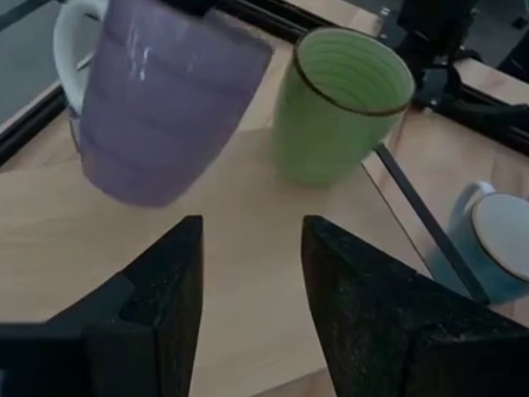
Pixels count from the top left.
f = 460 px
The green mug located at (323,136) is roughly 7.9 cm across.
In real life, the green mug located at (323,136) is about 11.7 cm long.
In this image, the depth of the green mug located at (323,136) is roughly 31.1 cm.
